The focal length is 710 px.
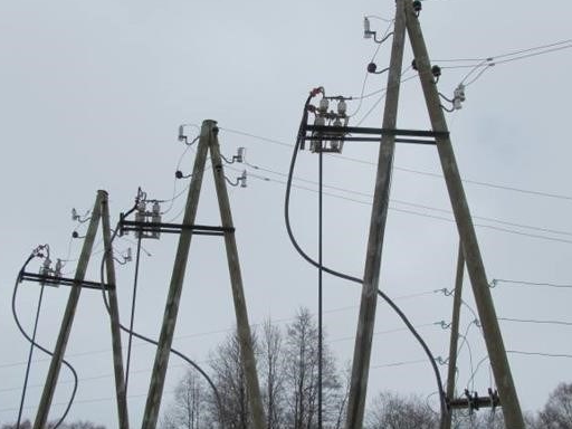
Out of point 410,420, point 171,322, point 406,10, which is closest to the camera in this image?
point 406,10

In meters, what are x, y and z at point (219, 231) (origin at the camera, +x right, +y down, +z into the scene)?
(-0.96, 0.25, 10.35)

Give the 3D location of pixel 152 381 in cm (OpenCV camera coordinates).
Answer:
(-180, 226, 968)

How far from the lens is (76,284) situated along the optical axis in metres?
12.6

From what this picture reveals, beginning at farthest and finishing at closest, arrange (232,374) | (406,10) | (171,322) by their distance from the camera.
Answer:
(232,374), (171,322), (406,10)

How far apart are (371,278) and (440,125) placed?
1.83 m

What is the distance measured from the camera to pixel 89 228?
42.9 ft

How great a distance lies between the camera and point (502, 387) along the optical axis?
6.18 meters

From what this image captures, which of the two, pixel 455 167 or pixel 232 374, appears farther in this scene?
pixel 232 374

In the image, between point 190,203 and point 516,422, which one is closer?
point 516,422

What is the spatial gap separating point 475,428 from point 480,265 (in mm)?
48780

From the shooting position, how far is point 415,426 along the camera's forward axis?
47525 millimetres

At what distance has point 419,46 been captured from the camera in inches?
299

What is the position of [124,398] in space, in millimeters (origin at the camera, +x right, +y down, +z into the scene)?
(-2709, 3086, 12028)

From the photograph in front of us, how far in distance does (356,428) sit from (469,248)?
1.96 meters

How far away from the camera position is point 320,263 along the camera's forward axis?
706cm

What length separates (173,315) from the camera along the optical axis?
1001cm

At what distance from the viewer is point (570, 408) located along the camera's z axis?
56.8 m

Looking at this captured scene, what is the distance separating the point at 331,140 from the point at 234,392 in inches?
1283

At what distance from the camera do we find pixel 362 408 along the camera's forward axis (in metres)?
6.24

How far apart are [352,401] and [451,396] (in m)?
5.47

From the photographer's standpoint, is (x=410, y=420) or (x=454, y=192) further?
(x=410, y=420)

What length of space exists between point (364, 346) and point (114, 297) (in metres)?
7.37
